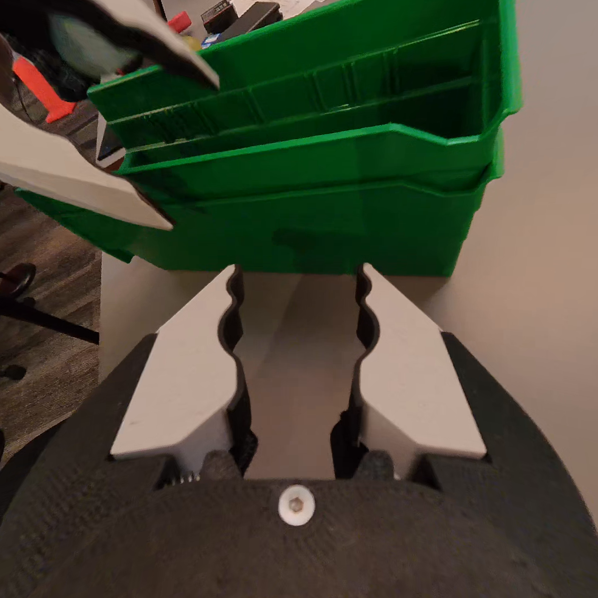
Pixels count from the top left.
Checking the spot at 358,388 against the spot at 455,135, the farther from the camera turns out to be the spot at 455,135.
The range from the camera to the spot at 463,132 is 7.2 in.
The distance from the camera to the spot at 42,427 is 48.1 in.
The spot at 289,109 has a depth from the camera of 8.1 in.
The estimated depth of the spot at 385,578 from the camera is 1.7 in.
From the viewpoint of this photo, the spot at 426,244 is 6.7 in away.
